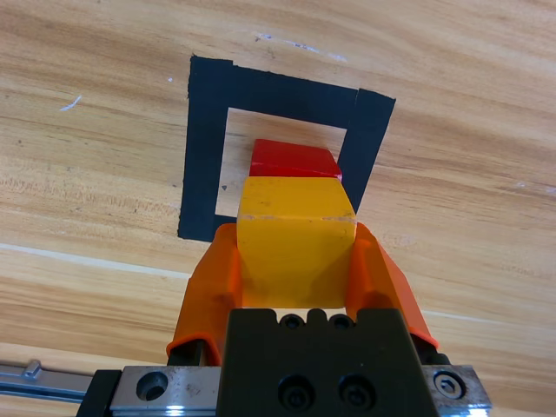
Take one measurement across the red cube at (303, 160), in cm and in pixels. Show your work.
True size ≈ 4.0 cm
Endpoints: (252, 157), (335, 162)
Size in pixels = √((335 − 252)² + (162 − 157)²) = 83 px
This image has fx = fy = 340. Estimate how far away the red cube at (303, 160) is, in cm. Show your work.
Distance from the camera = focal length × true size / size in pixels = 340 × 4.0 / 83 = 16.4 cm
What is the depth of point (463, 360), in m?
0.260
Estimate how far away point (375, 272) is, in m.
0.110
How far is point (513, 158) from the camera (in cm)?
18.5
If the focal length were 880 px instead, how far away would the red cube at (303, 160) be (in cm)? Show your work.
Distance from the camera = focal length × true size / size in pixels = 880 × 4.0 / 83 = 42.4 cm
